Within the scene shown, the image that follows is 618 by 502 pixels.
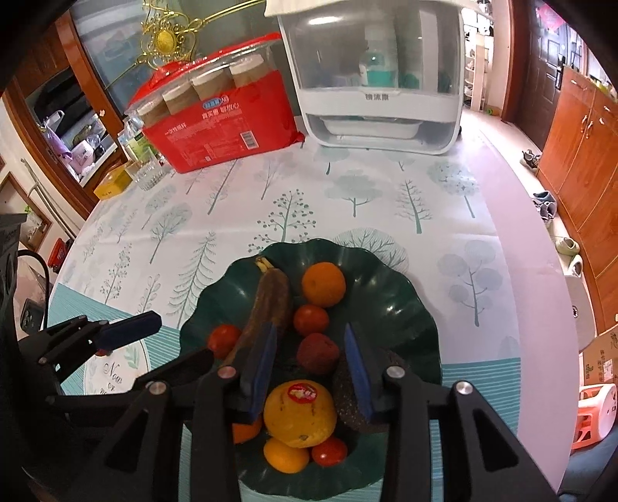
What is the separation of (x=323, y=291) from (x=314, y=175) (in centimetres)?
20.6

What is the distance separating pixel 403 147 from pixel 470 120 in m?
0.26

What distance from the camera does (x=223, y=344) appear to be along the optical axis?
0.633 feet

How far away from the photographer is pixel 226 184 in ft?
1.22

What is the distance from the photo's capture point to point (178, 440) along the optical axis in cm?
5.6

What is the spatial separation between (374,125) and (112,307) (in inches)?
20.25

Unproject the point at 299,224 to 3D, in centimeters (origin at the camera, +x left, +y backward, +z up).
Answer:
(1.2, -28.7, 5.0)

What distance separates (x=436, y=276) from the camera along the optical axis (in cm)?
21.7

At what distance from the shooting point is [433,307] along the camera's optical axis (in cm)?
20.1

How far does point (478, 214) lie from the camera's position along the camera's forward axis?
0.797 ft

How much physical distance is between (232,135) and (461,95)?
37.6 centimetres

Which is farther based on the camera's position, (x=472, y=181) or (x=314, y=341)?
(x=472, y=181)

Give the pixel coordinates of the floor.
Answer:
(520, 143)

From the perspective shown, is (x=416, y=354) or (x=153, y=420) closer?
(x=153, y=420)

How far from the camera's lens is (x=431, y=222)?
0.25 metres

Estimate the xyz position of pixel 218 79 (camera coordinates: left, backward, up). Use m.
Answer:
(0.144, -0.265, 0.295)

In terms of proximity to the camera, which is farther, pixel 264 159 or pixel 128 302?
pixel 264 159

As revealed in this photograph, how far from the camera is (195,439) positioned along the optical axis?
0.04 m
